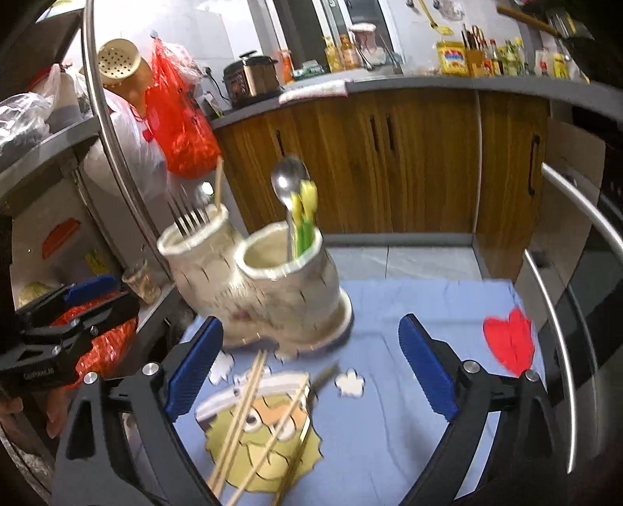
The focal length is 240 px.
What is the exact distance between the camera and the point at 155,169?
2.068 feet

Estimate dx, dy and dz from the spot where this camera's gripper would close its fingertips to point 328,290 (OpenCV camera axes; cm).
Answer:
(1.7, -0.5, 8.7)

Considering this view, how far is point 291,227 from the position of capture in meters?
0.240

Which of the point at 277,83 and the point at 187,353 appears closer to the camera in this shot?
the point at 187,353

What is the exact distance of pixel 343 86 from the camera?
714mm

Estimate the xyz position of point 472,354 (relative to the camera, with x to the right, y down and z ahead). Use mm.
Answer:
(169, 102, 190)

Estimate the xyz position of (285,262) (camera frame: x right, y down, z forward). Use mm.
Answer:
(-25, 7, 261)

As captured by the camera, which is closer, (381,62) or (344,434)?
(344,434)

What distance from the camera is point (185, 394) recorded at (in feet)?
0.227

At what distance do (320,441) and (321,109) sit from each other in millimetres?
995

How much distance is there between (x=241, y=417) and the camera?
0.661 ft

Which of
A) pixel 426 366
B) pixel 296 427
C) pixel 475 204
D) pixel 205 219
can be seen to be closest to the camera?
pixel 426 366

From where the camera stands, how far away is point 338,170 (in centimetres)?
98.0

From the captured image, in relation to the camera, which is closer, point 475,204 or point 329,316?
point 329,316

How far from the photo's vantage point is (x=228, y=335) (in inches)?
10.35

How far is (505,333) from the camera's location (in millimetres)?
189

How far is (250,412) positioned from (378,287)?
216 millimetres

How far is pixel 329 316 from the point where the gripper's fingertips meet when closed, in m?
0.112

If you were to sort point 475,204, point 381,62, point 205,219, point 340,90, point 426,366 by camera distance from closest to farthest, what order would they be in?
point 426,366
point 205,219
point 340,90
point 475,204
point 381,62

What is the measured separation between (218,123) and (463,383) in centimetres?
121.4

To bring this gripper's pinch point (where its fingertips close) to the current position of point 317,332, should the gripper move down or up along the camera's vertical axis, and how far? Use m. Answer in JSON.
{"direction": "down", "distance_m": 0.042}

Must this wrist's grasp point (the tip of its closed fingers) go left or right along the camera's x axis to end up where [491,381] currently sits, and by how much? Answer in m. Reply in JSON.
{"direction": "right", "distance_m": 0.061}

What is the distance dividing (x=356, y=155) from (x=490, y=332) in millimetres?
868

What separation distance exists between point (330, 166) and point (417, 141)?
387mm

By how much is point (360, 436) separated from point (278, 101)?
1.040 meters

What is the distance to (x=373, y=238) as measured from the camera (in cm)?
115.2

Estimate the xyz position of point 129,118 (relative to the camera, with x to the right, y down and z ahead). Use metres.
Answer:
(-0.546, -0.419, 0.487)
